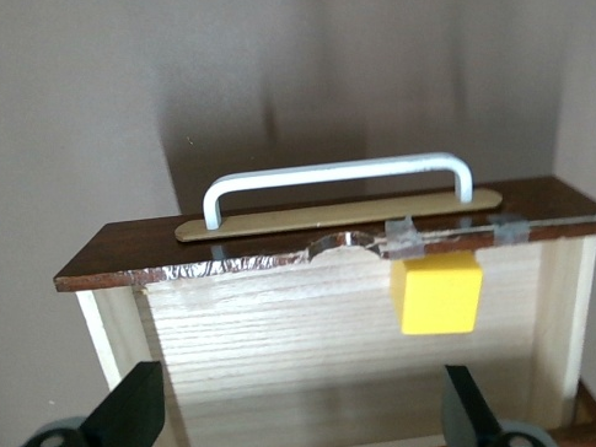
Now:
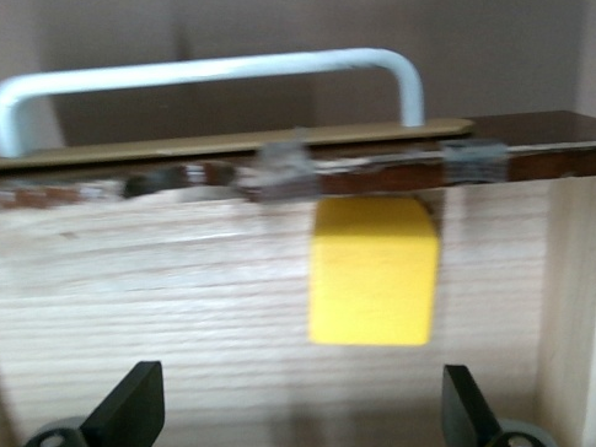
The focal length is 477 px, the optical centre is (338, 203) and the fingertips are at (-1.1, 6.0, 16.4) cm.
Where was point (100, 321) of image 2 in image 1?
[240, 324]
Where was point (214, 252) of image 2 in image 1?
[324, 275]
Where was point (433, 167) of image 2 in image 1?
[488, 238]
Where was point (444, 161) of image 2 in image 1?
[494, 234]
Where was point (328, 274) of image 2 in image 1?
[416, 293]
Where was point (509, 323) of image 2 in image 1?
[515, 311]
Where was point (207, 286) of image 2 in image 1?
[316, 298]
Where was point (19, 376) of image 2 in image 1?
[178, 364]
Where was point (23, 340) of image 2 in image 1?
[185, 340]
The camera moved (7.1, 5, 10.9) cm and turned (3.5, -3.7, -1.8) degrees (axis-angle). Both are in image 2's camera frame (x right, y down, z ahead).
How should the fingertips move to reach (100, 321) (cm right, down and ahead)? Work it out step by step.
Match in image 1: (240, 324)
Lens distortion: small
Corrected for the turn = (240, 324) rotated by (-3.5, 3.7, 1.8) degrees = (266, 351)
Shift in x = 266 − 100 = 166 px
Pixels from centre = 266 − 338 = -72 px
Depth = (focal length × move right − pixels from centre × move ahead) ÷ shift = (477 × 7.1 − (-72) × 10.9) ÷ 166 = (3386.7 − (-784.8)) ÷ 166 = 4171.5 ÷ 166 = 25.1 cm
Right of the camera = (x − centre x) × depth ÷ focal length = (100 − 338) × 25.1 ÷ 477 = -12.5 cm
Down from the camera = (y − centre y) × depth ÷ focal length = (321 − 203) × 25.1 ÷ 477 = 6.2 cm
Offset = (right, down, depth) − fingertips = (-12.5, 6.2, 25.1) − (-1.1, 6.0, 16.4) = (-11.4, 0.2, 8.7) cm
Between the fingers? no
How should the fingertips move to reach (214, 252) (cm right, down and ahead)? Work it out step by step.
Match in image 1: (324, 275)
Lens distortion: small
Corrected for the turn = (324, 275) rotated by (-3.5, 3.7, 1.8) degrees = (352, 305)
Shift in x = 352 − 214 = 138 px
Pixels from centre = 352 − 338 = 14 px
Depth = (focal length × move right − pixels from centre × move ahead) ÷ shift = (477 × 7.1 − 14 × 10.9) ÷ 138 = (3386.7 − 152.6) ÷ 138 = 3234.1 ÷ 138 = 23.4 cm
Right of the camera = (x − centre x) × depth ÷ focal length = (214 − 338) × 23.4 ÷ 477 = -6.1 cm
Down from the camera = (y − centre y) × depth ÷ focal length = (252 − 203) × 23.4 ÷ 477 = 2.4 cm
Offset = (right, down, depth) − fingertips = (-6.1, 2.4, 23.4) − (-1.1, 6.0, 16.4) = (-5.0, -3.6, 7.0) cm
Between the fingers? no
